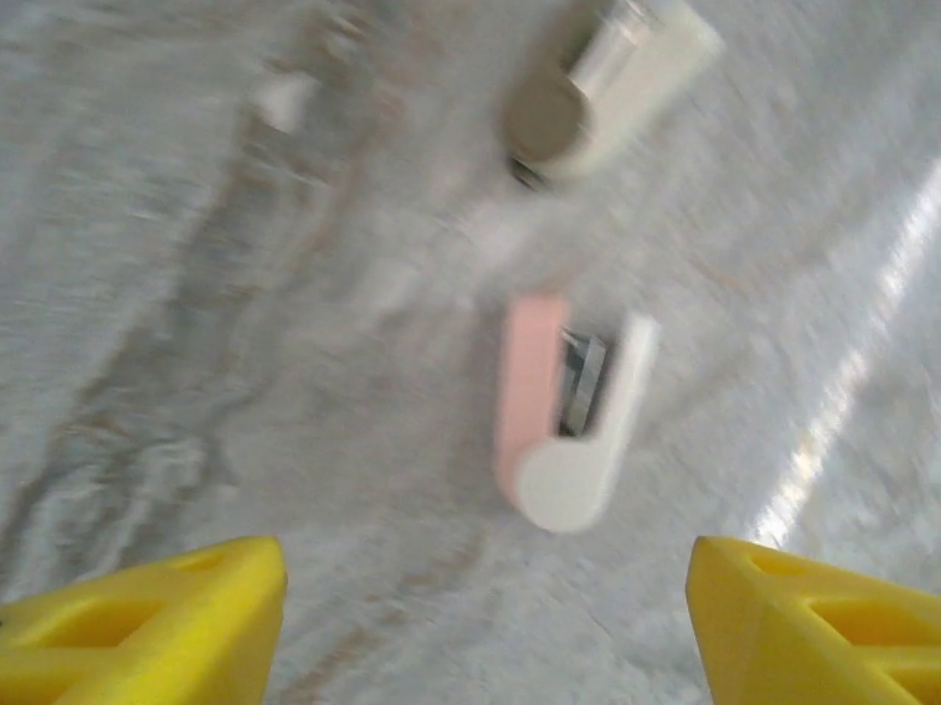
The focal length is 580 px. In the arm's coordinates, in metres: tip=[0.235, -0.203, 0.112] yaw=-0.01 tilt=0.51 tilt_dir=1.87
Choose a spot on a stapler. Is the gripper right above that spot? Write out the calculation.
Stapler: at (569, 400)
Spot straight below the gripper: (530, 484)
Gap right in the picture: about 0.012 m
Gap up in the picture: about 0.024 m
Picture right, in the arm's axes = (cos(yaw), sin(yaw)) = (cos(-0.01), sin(-0.01)) = (1.000, -0.010)
Picture up, in the arm's axes = (-sin(yaw), cos(yaw)) = (0.010, 1.000)
Move = gap right * picture right + gap up * picture up = 0.012 * (1.000, -0.010) + 0.024 * (0.010, 1.000) = (0.012, 0.024) m
Target = tip + move = (0.235, -0.203) + (0.012, 0.024) = (0.247, -0.179) m
Length of the move = sqrt(0.012^2 + 0.024^2) = 0.027 m
Lined up (within 0.02 m)? 0.027 >= 0.02, so no
